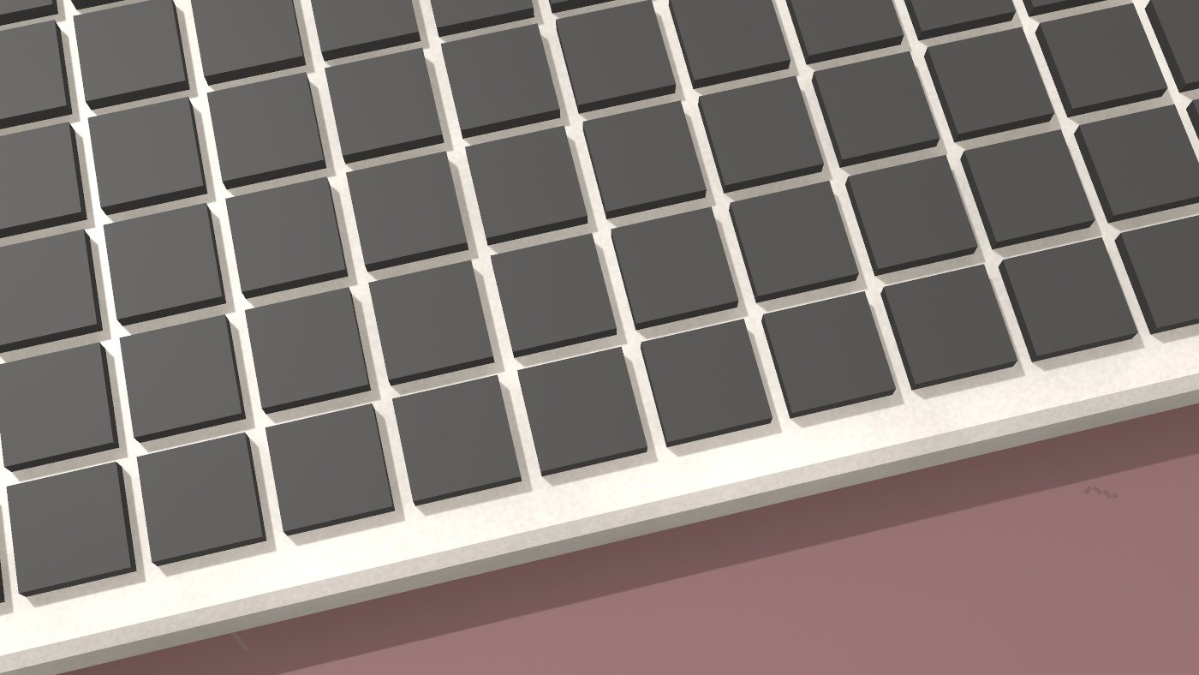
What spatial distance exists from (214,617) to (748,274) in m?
0.094

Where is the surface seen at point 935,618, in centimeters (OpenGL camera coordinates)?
(5.1, -4.3, -23.4)

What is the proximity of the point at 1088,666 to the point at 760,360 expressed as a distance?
6.7 cm

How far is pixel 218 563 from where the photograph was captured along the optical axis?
0.223 metres

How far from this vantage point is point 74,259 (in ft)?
0.775

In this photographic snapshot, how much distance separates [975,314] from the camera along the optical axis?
0.233 metres

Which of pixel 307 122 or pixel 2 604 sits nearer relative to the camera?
pixel 2 604

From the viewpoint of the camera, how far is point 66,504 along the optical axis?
0.223 m

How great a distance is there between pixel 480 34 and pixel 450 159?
23 mm

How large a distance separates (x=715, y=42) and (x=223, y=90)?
0.260 feet

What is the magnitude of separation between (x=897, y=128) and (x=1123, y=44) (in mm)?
40

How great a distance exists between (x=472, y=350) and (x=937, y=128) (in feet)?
0.271

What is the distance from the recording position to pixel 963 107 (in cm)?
24.5

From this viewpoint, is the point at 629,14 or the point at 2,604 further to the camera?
the point at 629,14

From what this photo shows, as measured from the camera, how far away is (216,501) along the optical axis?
0.223m

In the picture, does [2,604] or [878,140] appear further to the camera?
[878,140]

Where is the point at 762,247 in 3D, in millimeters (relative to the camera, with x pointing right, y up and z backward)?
(25, 14, -237)

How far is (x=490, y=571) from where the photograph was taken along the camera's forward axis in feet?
0.777

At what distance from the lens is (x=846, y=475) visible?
0.761 feet

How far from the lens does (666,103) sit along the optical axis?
0.248 m

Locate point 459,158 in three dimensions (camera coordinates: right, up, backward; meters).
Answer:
(-0.022, 0.028, -0.245)
